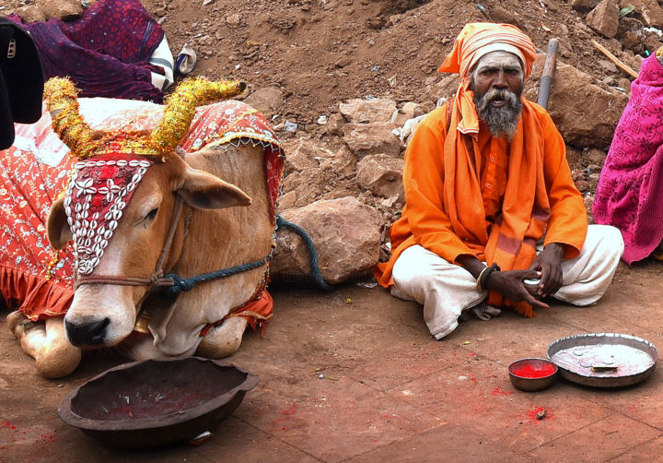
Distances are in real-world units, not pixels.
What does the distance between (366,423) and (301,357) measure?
1004 millimetres

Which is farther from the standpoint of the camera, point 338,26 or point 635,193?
point 338,26

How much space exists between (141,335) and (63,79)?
1404 mm

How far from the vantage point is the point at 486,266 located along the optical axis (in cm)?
555

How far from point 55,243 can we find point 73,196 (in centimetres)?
56

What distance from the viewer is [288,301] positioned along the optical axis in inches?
236

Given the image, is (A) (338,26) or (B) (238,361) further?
(A) (338,26)

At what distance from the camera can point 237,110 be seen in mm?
5320

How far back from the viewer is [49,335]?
4910 millimetres

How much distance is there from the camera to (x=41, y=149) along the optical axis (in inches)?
216

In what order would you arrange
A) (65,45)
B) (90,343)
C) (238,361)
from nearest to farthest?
(90,343) → (238,361) → (65,45)

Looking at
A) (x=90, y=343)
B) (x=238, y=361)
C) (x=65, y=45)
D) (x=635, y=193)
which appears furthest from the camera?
(x=65, y=45)

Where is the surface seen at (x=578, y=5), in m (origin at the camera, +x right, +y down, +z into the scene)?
(2.65, -2.42, 9.83)

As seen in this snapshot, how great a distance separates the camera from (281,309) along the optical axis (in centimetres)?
584

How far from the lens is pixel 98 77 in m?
8.56

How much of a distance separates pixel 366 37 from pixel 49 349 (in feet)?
17.1

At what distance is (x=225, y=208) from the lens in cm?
495

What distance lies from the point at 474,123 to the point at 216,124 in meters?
1.55

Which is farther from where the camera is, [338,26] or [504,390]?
[338,26]

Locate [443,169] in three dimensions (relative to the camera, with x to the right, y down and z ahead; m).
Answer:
(0.70, -0.39, 5.71)

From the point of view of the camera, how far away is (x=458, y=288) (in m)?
5.43

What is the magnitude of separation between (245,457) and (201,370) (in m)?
0.66

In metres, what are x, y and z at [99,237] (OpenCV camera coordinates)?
(-1.03, 0.03, 4.09)
